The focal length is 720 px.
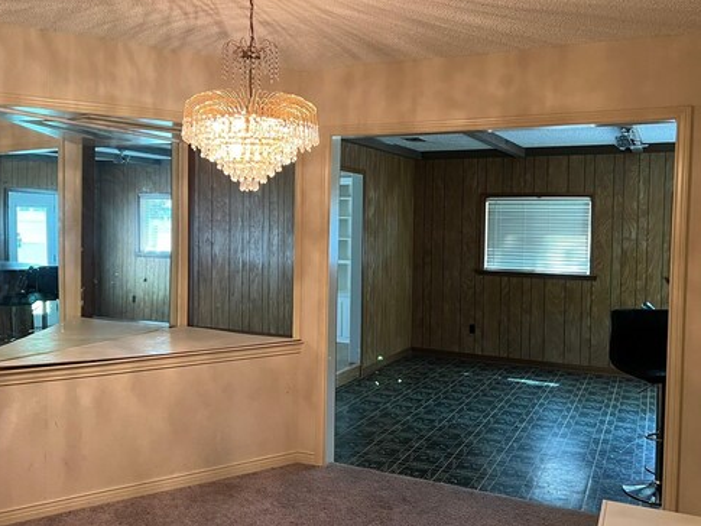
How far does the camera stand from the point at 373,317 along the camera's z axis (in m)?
7.66

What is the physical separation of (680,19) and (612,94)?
1.63ft

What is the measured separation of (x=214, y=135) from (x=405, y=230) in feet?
19.2

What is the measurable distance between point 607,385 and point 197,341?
188 inches

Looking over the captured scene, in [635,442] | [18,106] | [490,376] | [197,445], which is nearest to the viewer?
[18,106]

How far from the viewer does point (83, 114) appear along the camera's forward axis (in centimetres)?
366

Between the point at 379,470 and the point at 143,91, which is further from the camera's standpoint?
the point at 379,470

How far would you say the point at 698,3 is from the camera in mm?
3039

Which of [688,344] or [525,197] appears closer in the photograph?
[688,344]

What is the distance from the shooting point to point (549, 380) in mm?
7529

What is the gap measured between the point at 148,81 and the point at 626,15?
2.40 metres

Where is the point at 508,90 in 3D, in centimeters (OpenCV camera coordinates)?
(84, -93, 391)

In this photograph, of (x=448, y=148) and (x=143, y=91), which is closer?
(x=143, y=91)

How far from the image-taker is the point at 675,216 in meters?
3.57

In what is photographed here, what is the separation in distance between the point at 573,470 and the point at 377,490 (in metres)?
1.43

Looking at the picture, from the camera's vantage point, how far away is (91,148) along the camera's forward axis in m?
4.04

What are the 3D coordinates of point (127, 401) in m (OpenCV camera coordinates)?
(-1.20, 0.75, 3.83)

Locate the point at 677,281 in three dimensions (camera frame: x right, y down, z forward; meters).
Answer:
(1.57, 0.09, 3.57)

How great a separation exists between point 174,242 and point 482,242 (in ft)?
15.8

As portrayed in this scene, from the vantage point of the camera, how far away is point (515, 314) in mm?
8369

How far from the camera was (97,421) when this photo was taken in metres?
3.73

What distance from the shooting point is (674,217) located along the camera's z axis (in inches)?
140

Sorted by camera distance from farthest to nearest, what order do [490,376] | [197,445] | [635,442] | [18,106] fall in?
[490,376]
[635,442]
[197,445]
[18,106]
